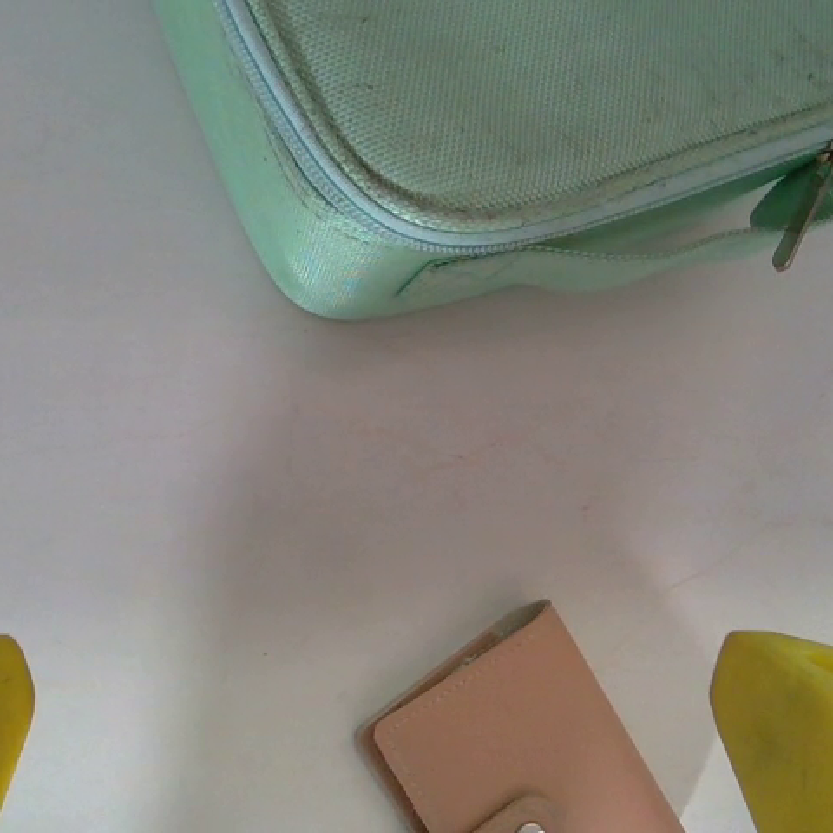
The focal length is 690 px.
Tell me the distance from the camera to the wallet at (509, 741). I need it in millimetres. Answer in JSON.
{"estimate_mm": 212}
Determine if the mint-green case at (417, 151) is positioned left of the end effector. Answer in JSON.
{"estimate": false}
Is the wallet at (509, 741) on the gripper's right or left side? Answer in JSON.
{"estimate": "right"}
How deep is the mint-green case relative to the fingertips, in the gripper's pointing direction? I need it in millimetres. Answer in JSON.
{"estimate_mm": 96}
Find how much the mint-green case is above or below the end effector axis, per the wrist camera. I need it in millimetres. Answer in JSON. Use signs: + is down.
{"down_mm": -59}
